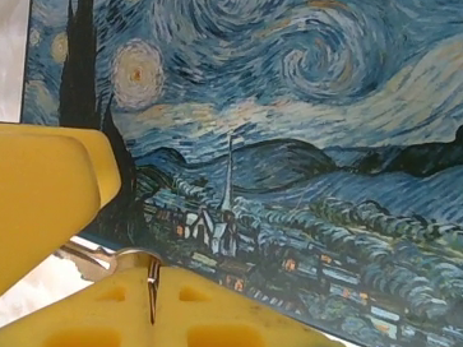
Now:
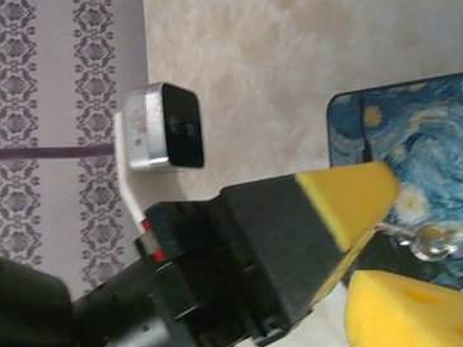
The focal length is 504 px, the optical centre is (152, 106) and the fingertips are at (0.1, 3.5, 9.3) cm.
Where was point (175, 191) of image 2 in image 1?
out of view
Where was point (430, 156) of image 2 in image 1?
out of view
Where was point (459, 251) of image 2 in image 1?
[198, 154]
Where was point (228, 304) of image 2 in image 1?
out of view
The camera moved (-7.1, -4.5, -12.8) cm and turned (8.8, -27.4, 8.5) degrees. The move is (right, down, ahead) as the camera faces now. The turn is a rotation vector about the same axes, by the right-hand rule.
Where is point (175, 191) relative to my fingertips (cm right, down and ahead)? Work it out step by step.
Same point in image 1: out of view, so can't triangulate
Depth by eye: about 24.7 cm
Right of the camera = (x - centre x) * depth / focal length = (175 - 152) * 24.7 / 504 = 1.1 cm
Down from the camera = (y - centre y) * depth / focal length = (191 - 106) * 24.7 / 504 = 4.2 cm
From the fingertips = (right, down, depth) - fingertips = (1.1, 4.2, 24.7) - (0.1, 3.5, 9.3) = (1.0, 0.7, 15.4) cm
Between the fingers? no
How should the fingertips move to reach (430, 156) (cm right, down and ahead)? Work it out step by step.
Same point in image 1: out of view, so can't triangulate
Depth by eye: about 26.7 cm
Right of the camera: about 14.9 cm
Down from the camera: about 2.7 cm
From the fingertips = (right, down, depth) - fingertips = (14.9, 2.7, 26.7) - (0.1, 3.5, 9.3) = (14.8, -0.8, 17.4) cm
Between the fingers? no
